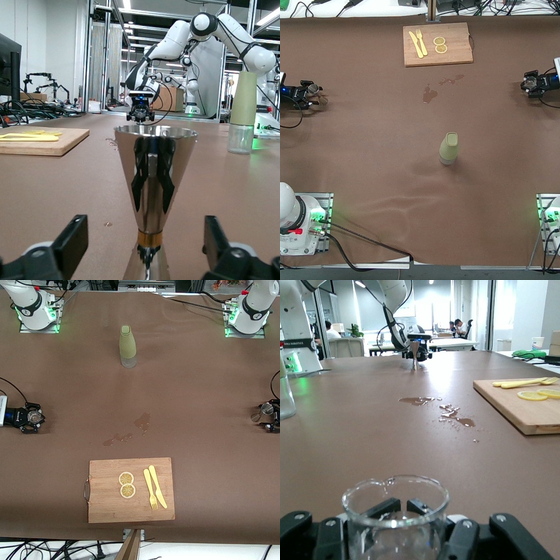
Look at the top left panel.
fingertip-to-steel jigger at (154,192) lateral offset: Right: 0.7cm.
the steel jigger at (154,192) height off gripper centerline, wrist view: Up: 3.5cm.
